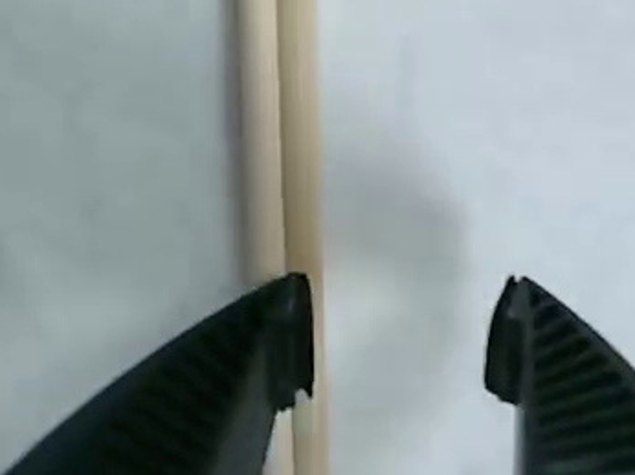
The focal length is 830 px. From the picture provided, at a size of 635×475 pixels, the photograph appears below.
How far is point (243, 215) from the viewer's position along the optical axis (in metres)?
0.14

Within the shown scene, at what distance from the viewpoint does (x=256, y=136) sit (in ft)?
0.44

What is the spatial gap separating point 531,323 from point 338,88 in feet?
0.16

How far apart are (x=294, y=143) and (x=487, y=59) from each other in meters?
0.04

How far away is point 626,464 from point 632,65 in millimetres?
75

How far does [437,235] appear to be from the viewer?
0.14m

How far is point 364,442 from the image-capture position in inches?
5.99

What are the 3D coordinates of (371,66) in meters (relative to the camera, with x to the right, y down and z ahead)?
(0.009, -0.028, 0.135)

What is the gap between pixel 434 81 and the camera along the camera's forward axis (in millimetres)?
137

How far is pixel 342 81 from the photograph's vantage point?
13.5cm

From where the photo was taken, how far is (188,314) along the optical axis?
14.2cm

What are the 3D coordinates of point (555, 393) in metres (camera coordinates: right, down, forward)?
(0.029, 0.019, 0.103)

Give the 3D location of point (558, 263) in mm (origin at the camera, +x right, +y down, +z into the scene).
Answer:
(43, 5, 147)

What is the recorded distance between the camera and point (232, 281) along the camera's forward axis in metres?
0.14

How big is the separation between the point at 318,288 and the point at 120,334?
0.03 meters

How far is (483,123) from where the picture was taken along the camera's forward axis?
0.14 m

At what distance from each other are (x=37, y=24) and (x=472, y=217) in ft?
0.25
